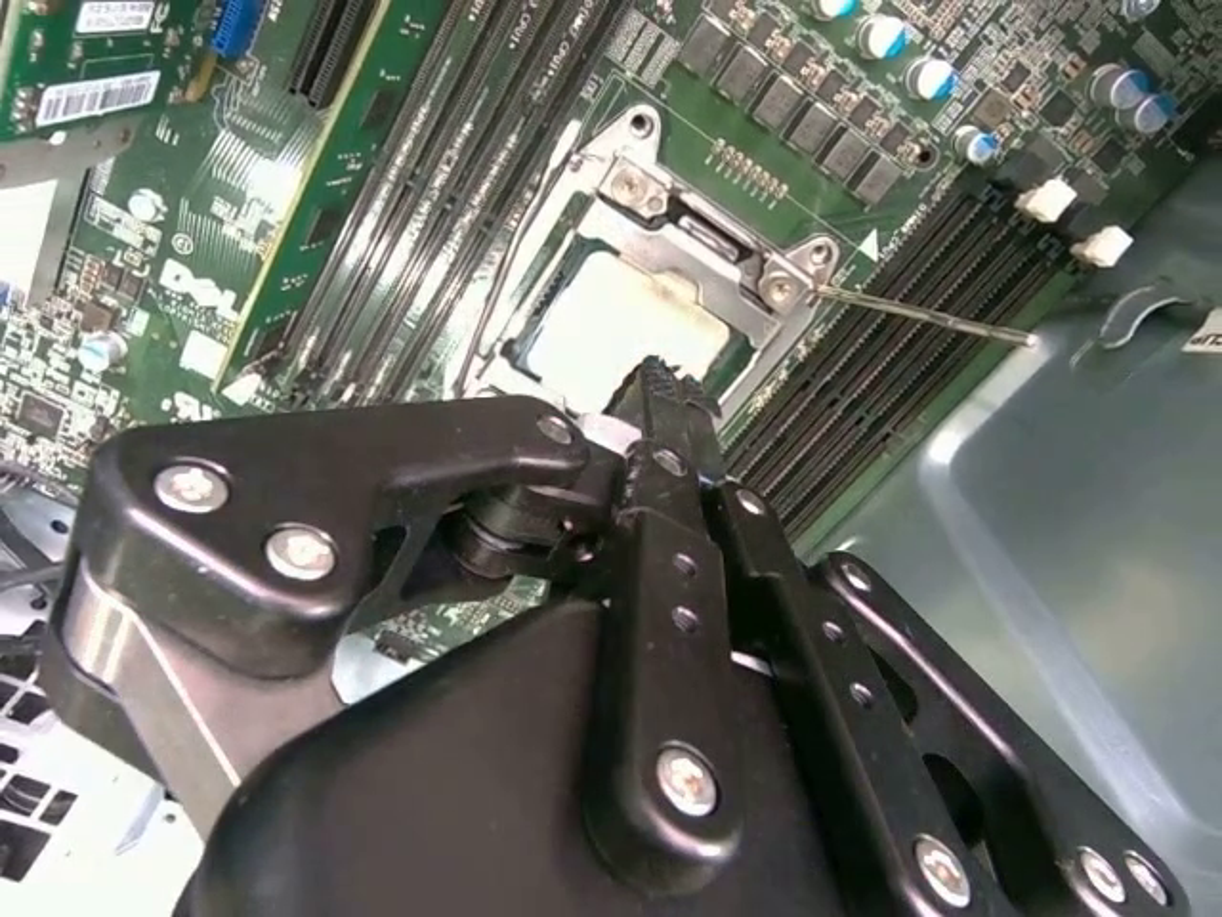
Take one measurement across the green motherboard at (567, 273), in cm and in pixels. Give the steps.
True size ≈ 26.5 cm
Edges: (60, 273), (1089, 273)
Apparent size = 1089 - 60 = 1029 px
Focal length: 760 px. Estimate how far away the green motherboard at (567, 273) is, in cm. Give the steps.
Distance = focal length * true size / apparent size = 760 * 26.5 / 1029 = 19.6 cm
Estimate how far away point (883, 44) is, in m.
0.161
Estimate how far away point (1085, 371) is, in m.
0.190
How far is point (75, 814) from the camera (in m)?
0.231
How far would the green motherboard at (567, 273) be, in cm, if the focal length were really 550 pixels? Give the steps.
Distance = focal length * true size / apparent size = 550 * 26.5 / 1029 = 14.2 cm
